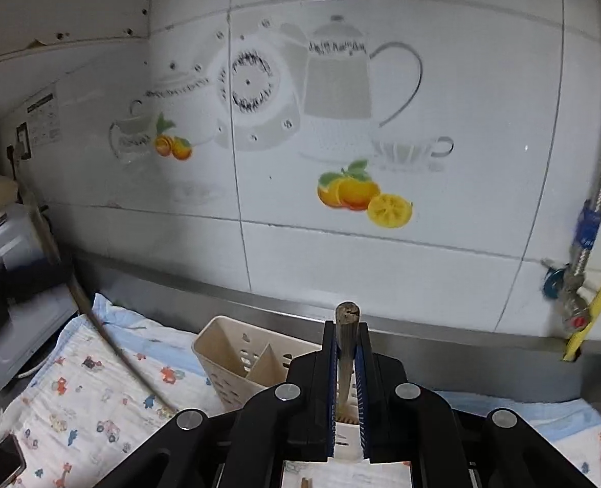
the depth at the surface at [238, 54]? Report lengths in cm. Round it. 29 centimeters.
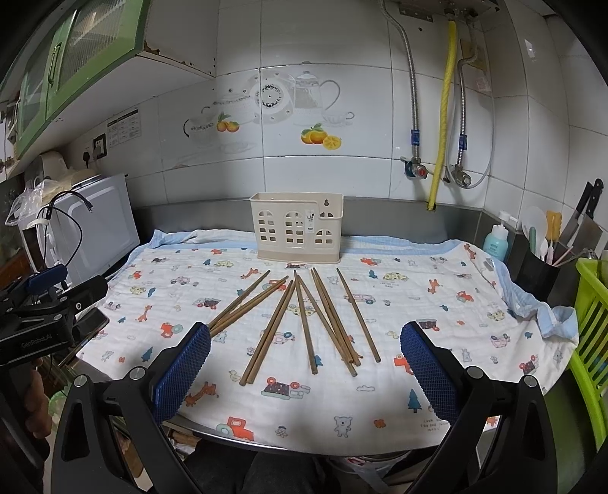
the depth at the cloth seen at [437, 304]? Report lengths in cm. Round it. 38 centimeters.
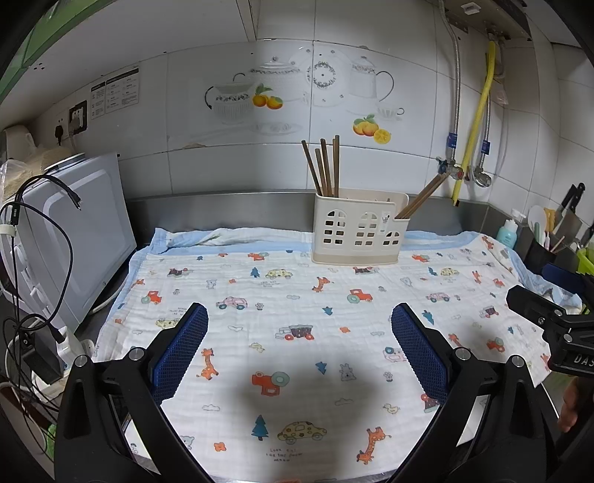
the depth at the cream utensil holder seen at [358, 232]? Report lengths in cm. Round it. 43 centimeters.
